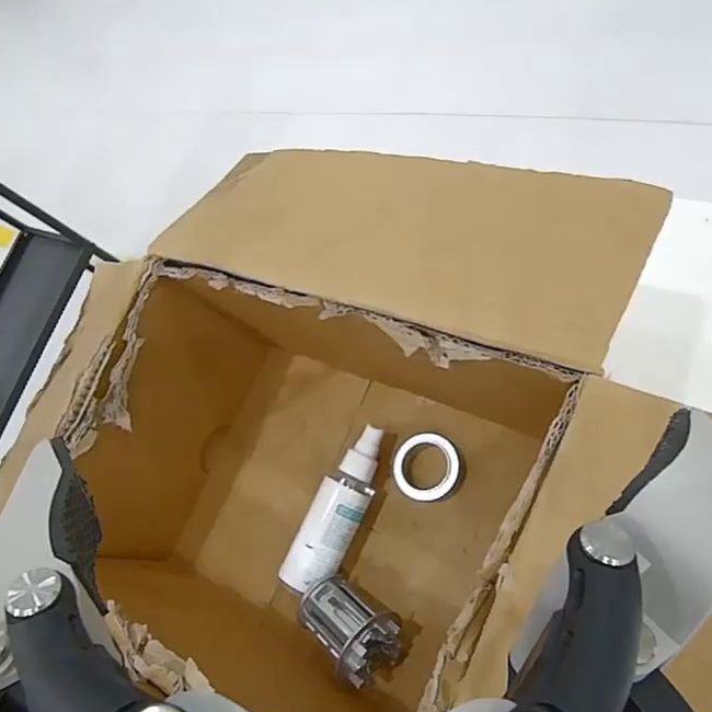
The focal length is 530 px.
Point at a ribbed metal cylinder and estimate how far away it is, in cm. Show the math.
Position in the image: (353, 630)
Edges: (324, 580), (382, 668)
Span in the image = √((382 − 324)² + (668 − 580)²) = 105 px
Actual span ≈ 6.9 cm
Depth = focal length × actual span ÷ span in the image = 530 × 6.9 ÷ 105 = 34.8 cm
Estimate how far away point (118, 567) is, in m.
0.411
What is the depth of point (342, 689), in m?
0.361
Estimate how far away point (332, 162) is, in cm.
34.4
